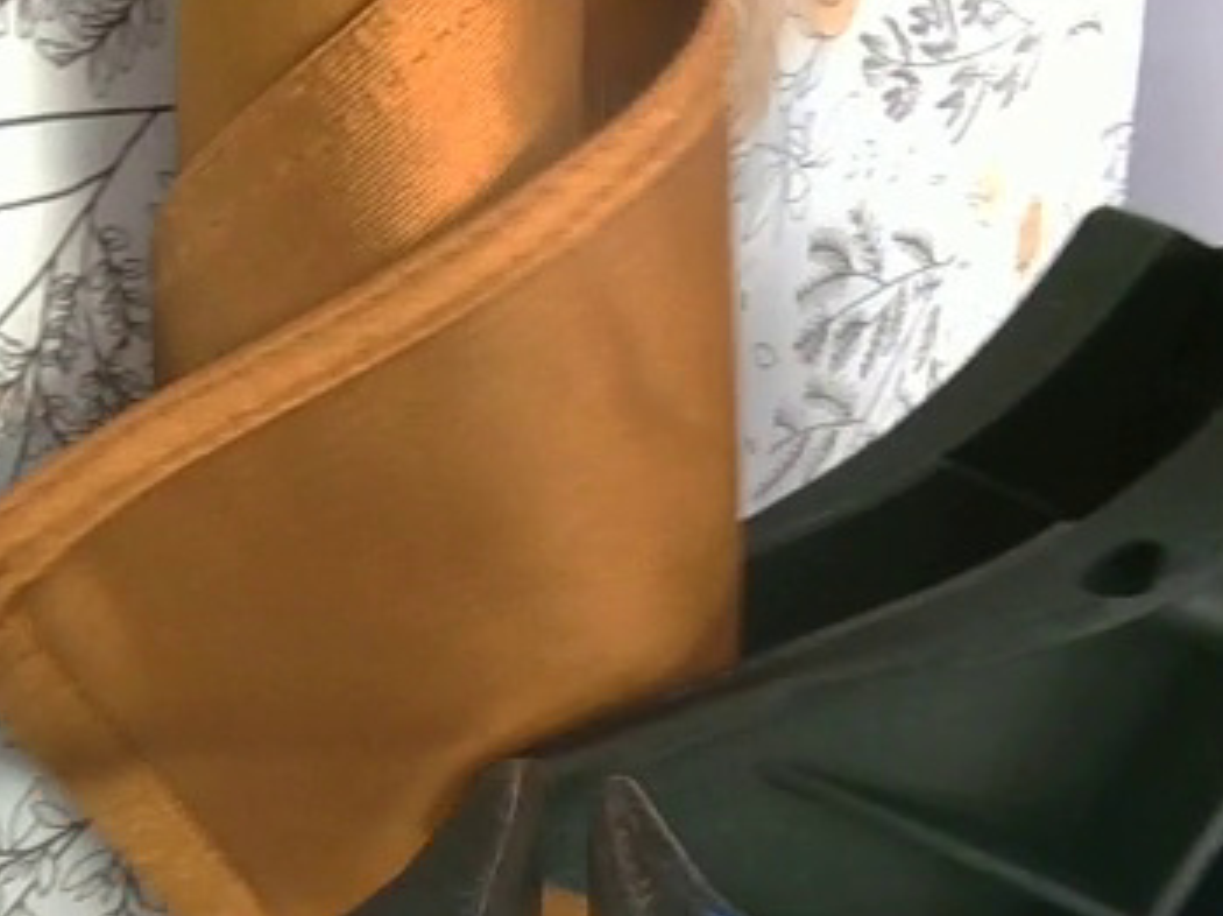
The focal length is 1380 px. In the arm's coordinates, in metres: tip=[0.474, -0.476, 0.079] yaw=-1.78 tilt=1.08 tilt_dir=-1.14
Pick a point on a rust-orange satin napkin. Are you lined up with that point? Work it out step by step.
Rust-orange satin napkin: at (410, 515)
Going straight down, the gripper lands at: (238, 704)
Error right in the image ≈ -0.005 m (as if seen from straight overhead; perspective puts the point's pixel right of the landing spot)
Error up in the image ≈ 0.031 m
Image right, in the arm's axes = (cos(yaw), sin(yaw)) = (cos(-1.78), sin(-1.78)) = (-0.208, -0.978)
Image up, in the arm's axes = (-sin(yaw), cos(yaw)) = (0.978, -0.208)
Move = error right × image right + error up × image up = -0.005 × (-0.208, -0.978) + 0.031 × (0.978, -0.208) = (0.031, -0.002) m
Goal = tip + move = (0.474, -0.476) + (0.031, -0.002) = (0.505, -0.478) m
Distance to move = √(0.031² + (-0.002)²) = 0.031 m
Lined up (within 0.02 m)? 0.031 ≥ 0.02, so no
